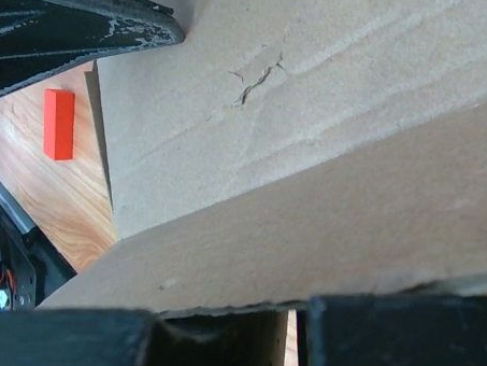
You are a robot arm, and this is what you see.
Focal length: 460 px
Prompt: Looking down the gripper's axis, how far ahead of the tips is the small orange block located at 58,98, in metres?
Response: 0.171 m

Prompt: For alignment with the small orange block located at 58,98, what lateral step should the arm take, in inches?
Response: 7.0 in left

